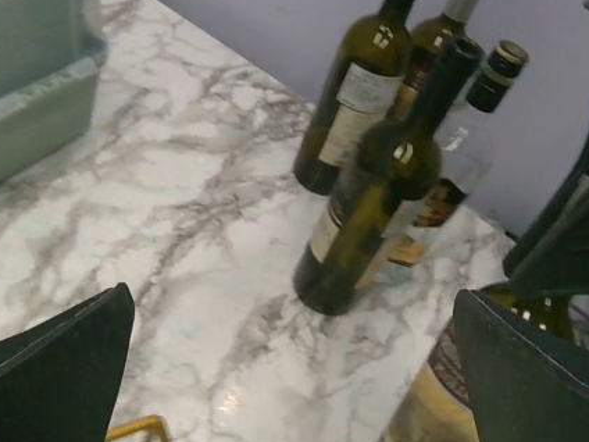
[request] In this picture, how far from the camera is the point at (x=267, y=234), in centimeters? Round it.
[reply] About 60 cm
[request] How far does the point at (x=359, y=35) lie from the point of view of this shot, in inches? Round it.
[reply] About 21 in
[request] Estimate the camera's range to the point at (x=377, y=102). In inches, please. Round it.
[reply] About 22 in
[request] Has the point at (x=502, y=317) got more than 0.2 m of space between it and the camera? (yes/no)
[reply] No
